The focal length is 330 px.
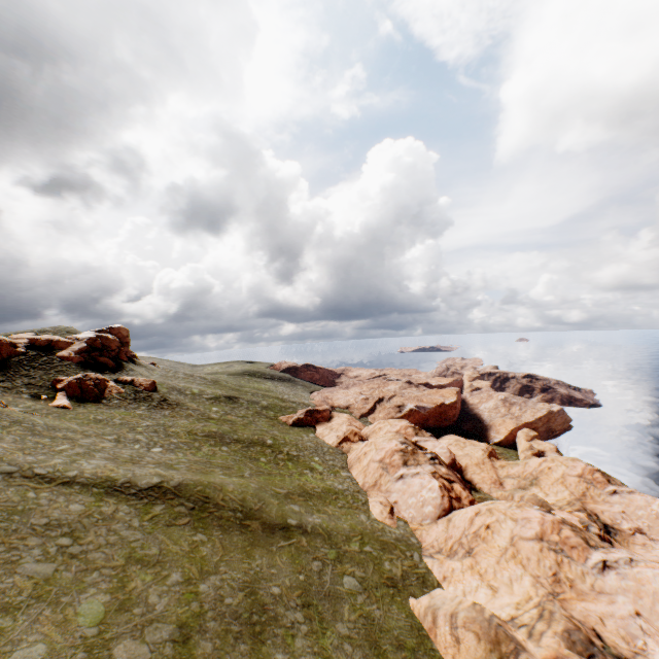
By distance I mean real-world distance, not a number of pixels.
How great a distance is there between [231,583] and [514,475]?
47562 mm

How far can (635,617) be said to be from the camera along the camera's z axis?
64.2ft

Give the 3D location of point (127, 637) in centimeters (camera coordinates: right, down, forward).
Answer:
(-815, 1242, 1327)

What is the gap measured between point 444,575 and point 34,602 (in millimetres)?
24592

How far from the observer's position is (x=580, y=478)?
45375 mm

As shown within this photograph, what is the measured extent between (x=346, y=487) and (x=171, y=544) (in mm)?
21750

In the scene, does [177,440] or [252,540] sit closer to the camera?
[252,540]

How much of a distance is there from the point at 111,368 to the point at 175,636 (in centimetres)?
4982

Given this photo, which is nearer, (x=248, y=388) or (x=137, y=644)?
(x=137, y=644)

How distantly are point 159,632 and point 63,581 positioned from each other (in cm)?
513

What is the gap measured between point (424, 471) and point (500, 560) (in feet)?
40.1

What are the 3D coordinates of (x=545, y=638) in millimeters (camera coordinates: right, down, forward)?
(11508, 16507, 17578)

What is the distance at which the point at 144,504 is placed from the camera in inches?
876

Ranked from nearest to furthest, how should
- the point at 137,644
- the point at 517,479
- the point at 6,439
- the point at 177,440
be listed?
the point at 137,644
the point at 6,439
the point at 177,440
the point at 517,479

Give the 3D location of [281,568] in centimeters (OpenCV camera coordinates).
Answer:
(-299, 1497, 2061)

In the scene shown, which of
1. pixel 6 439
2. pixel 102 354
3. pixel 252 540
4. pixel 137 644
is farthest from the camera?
pixel 102 354

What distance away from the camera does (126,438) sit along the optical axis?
3591 centimetres

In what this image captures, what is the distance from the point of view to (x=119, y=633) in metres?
13.3

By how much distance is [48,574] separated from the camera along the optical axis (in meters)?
15.0

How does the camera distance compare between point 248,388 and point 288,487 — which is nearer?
point 288,487

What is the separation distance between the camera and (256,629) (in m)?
15.9

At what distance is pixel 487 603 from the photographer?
21.5 m

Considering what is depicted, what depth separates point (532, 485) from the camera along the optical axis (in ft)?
154
